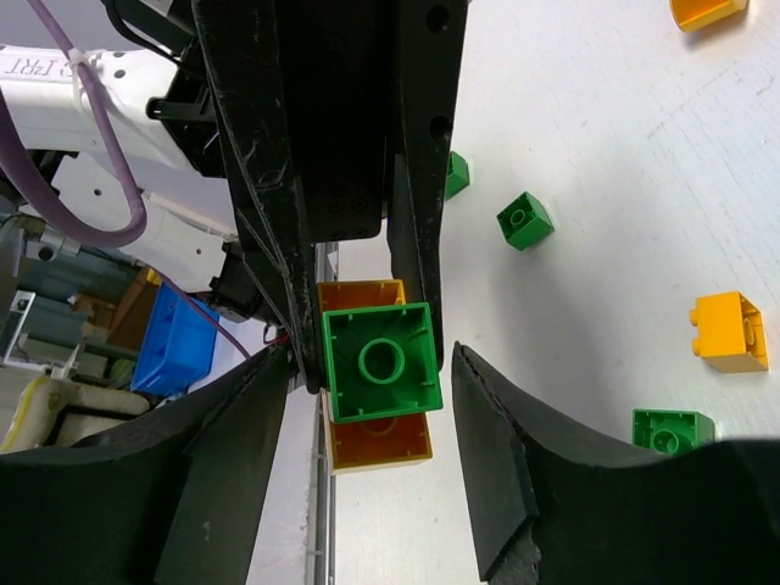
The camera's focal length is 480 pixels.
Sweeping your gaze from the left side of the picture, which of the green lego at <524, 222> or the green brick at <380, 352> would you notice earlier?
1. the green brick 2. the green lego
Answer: 1
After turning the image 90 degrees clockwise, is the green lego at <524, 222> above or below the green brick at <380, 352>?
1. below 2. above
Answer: 1
